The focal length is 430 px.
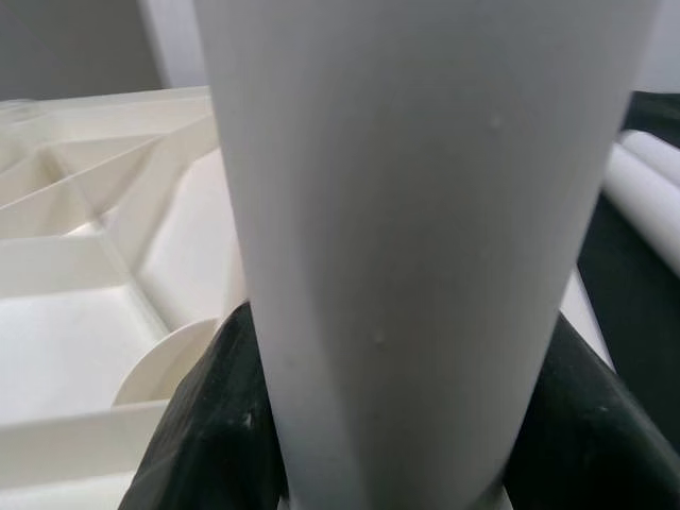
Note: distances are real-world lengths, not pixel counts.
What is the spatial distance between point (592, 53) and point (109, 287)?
0.865 ft

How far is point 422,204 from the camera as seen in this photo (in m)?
0.05

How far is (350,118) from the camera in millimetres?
45

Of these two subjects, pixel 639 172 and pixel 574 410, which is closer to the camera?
pixel 574 410

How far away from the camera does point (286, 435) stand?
0.06m

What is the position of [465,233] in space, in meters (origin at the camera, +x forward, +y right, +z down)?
(0.050, 0.015, -0.002)

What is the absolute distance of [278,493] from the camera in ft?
0.21

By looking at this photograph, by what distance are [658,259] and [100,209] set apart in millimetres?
375

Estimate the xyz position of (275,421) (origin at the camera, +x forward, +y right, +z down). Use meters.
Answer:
(0.061, -0.009, 0.024)

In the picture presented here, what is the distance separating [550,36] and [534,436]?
0.164 ft

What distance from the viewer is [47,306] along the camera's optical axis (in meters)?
0.24

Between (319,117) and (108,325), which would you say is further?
(108,325)

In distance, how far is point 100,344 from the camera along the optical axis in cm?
20.5

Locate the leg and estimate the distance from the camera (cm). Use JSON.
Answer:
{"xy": [424, 214], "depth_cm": 4.9}

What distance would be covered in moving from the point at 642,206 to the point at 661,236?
0.03 meters

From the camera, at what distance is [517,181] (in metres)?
0.05

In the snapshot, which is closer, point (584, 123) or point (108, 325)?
point (584, 123)

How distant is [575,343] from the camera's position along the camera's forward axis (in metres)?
0.06
